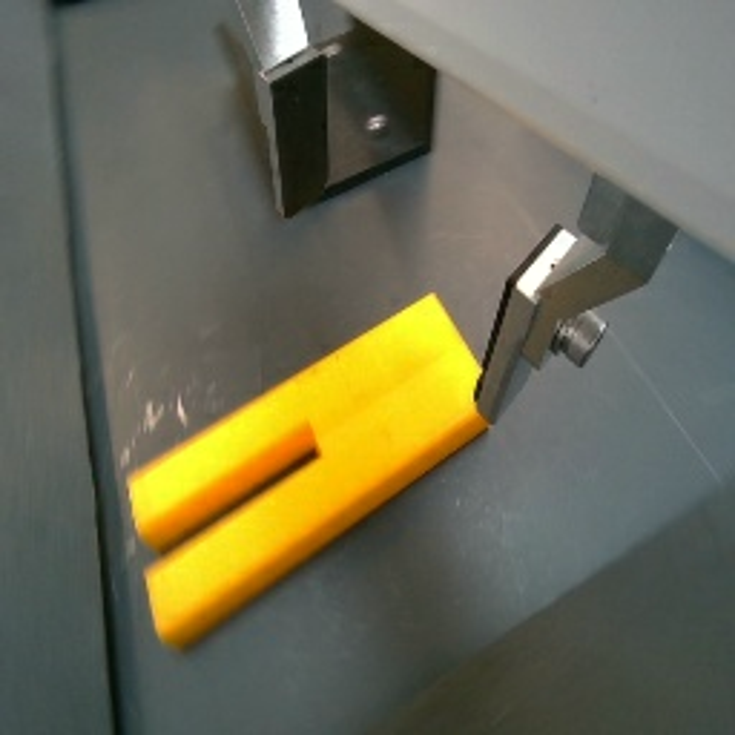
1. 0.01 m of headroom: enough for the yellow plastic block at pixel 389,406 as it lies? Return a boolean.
false
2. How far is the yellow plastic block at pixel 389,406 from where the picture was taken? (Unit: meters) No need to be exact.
Looking through the camera, the yellow plastic block at pixel 389,406 is about 0.19 m away.
